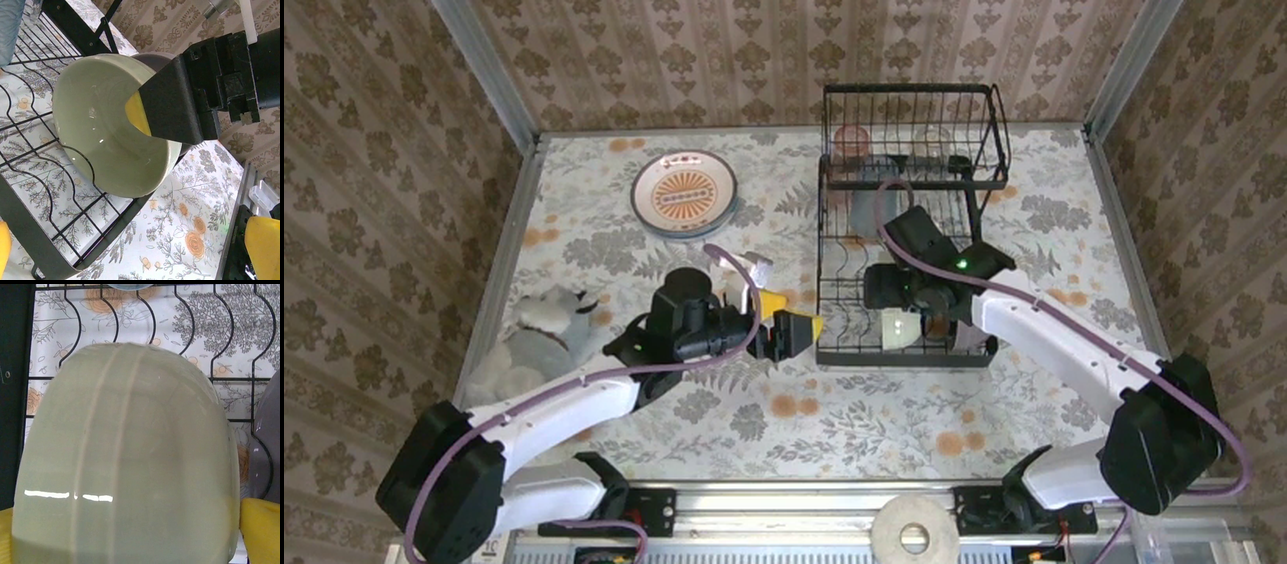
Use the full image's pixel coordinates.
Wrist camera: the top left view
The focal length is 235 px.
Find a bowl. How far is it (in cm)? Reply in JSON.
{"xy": [108, 120], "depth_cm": 28.4}
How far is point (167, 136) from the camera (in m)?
0.168
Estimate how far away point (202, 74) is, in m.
0.150
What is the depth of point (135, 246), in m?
0.299
